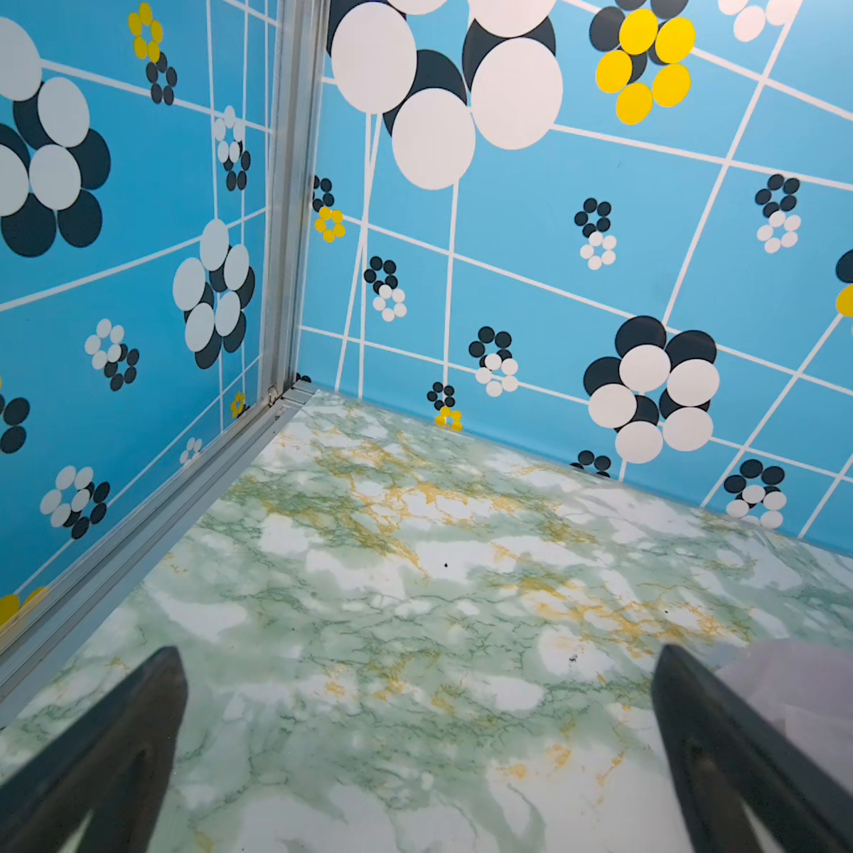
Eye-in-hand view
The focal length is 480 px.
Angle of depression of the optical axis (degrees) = 31
